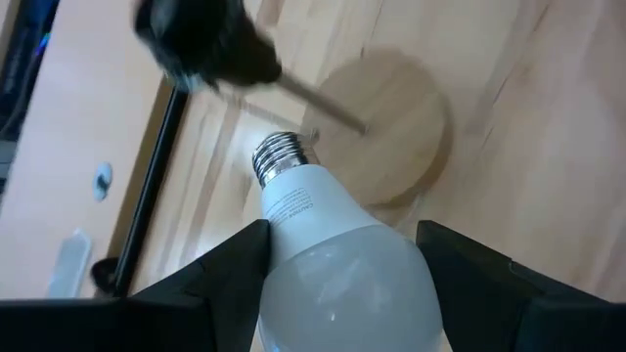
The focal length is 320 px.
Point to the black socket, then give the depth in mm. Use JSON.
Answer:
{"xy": [201, 44], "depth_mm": 129}

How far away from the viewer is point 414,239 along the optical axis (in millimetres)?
274

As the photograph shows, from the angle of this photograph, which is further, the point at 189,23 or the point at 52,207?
the point at 52,207

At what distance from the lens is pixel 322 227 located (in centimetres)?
9.4

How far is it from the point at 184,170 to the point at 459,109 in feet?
1.268

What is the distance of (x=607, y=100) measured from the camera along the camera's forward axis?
21.6 cm

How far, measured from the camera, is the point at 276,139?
0.129 m

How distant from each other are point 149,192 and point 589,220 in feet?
1.764

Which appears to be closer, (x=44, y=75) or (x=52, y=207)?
(x=52, y=207)

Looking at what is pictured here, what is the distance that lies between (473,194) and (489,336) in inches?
8.13

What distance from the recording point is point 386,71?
27.6cm

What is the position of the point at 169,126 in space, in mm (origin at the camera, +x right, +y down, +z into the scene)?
(-232, -82, 500)

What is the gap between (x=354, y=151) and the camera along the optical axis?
0.923ft

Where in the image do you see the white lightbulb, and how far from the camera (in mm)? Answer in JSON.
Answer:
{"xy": [337, 279], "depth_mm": 85}

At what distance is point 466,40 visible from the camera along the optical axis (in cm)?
27.4

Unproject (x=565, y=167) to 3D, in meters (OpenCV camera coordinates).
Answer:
(0.178, -0.008, 0.223)

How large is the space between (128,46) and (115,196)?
312mm

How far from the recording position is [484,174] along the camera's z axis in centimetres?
25.1

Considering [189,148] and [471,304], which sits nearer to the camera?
[471,304]
